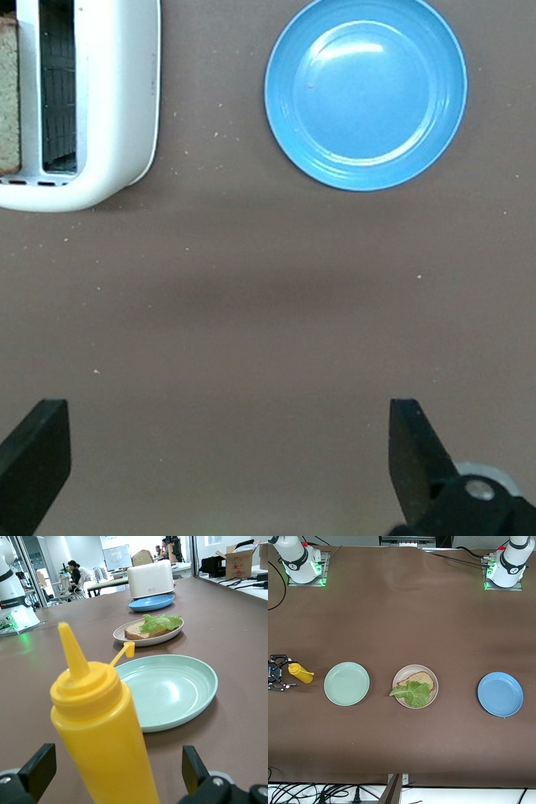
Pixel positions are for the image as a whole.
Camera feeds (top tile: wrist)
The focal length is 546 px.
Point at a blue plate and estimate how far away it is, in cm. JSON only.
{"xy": [367, 87], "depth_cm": 54.6}
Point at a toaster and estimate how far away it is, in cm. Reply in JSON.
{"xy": [121, 59], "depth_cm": 40.4}
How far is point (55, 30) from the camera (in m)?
0.409
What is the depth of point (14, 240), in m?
0.583
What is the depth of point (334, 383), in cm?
62.3
